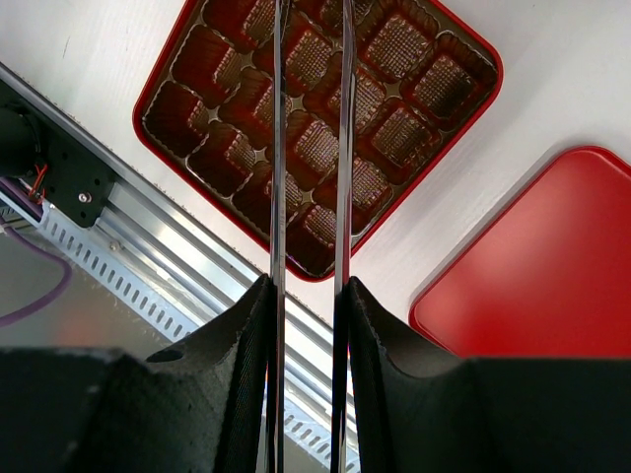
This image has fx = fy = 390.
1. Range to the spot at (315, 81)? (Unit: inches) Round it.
I'd say 11 in.
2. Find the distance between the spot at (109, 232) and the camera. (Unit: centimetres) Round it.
It's 38 cm away.
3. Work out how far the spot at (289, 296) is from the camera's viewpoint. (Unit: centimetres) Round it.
I'd estimate 35 cm.
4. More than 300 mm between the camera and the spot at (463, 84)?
nope
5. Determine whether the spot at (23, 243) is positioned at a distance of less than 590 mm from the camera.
yep
